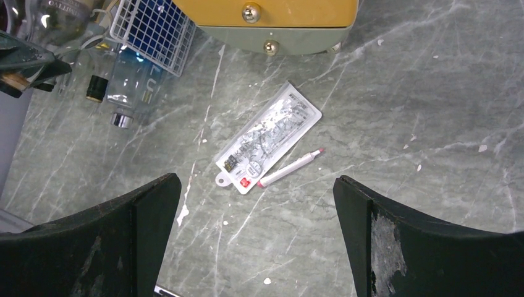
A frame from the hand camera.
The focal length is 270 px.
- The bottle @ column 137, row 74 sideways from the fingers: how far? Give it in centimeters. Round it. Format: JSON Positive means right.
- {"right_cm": -22}
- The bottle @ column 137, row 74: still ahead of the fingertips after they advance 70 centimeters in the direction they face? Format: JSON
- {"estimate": false}
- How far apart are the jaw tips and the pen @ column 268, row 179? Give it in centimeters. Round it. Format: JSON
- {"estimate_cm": 26}
